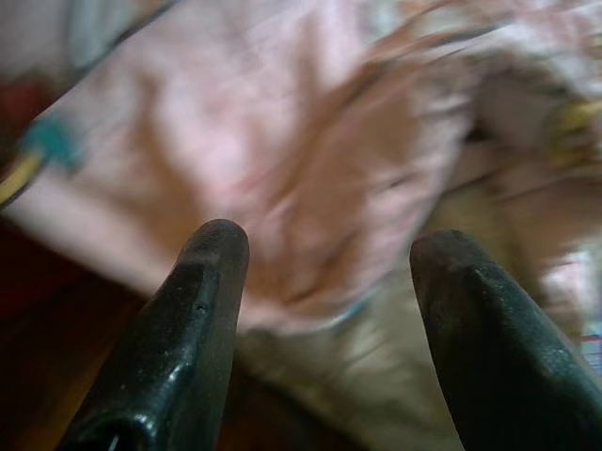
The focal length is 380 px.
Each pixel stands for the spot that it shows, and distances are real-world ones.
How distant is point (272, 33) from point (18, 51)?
0.208m

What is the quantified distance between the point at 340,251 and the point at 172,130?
0.167 meters

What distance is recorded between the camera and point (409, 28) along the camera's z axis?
0.334 metres

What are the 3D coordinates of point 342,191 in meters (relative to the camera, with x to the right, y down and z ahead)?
(0.026, -0.024, 0.265)

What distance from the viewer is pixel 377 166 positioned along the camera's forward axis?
258mm

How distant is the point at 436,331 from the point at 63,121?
1.038ft

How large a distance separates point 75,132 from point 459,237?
0.993 ft

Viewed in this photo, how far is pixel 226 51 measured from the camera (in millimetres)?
340

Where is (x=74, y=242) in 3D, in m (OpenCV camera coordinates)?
(-0.173, 0.013, 0.282)

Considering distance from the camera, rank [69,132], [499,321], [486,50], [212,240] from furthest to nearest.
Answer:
[69,132] → [486,50] → [212,240] → [499,321]

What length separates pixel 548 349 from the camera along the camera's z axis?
57mm

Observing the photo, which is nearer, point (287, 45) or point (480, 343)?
point (480, 343)

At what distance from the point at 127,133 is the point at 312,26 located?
214 mm

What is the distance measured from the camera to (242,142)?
32.4 centimetres

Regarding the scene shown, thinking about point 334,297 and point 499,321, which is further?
point 334,297

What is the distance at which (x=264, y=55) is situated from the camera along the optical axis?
35.6 cm

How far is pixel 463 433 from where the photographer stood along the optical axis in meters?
0.074

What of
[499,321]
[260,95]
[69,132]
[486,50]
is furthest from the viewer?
[260,95]

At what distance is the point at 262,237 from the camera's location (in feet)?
0.925

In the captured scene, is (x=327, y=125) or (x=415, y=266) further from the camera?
(x=327, y=125)

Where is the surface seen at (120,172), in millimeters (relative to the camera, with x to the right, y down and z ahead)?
(-145, -42, 295)

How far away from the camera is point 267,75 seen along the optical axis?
0.353m

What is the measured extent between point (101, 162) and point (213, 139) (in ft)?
0.289
